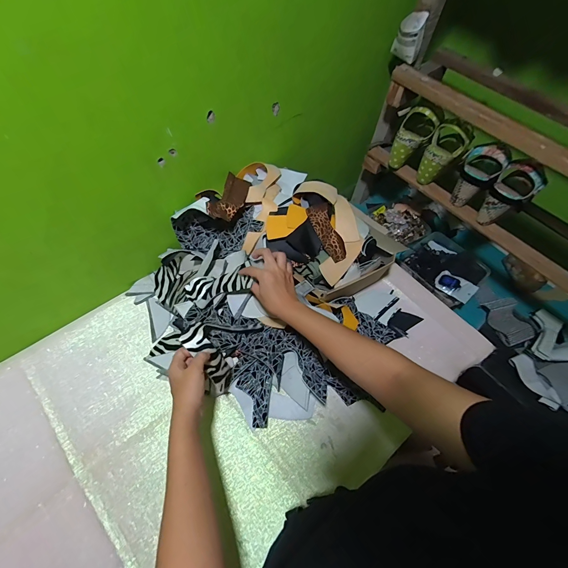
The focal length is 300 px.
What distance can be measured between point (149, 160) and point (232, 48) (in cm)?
22.1

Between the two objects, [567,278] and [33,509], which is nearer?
[33,509]

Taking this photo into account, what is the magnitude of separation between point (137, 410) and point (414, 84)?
2.884 ft

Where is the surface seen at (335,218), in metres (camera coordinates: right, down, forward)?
(0.103, -0.132, 0.607)

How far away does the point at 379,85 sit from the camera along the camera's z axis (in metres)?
0.816

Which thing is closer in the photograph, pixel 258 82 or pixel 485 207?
pixel 258 82

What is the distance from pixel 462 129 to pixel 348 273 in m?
0.443

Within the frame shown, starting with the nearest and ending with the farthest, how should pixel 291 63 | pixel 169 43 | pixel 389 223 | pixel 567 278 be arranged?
pixel 169 43 < pixel 291 63 < pixel 567 278 < pixel 389 223

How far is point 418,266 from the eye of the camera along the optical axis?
2.863ft

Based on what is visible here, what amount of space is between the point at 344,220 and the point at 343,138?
0.428 m

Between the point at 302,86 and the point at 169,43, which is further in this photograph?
the point at 302,86

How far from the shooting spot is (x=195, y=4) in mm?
398

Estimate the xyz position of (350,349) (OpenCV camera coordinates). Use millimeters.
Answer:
(98, 97, 446)

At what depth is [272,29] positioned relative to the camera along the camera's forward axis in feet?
1.670

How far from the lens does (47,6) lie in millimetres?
312

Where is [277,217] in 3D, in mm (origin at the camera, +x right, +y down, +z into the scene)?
(-13, -130, 594)

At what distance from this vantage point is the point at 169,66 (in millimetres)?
426

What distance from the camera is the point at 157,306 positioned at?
0.664 m

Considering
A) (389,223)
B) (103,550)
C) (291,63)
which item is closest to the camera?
(103,550)

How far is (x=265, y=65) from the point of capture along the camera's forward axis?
0.546 metres

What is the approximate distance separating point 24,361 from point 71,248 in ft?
0.853

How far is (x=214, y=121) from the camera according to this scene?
1.752ft

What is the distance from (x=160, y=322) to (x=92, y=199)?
27.5cm
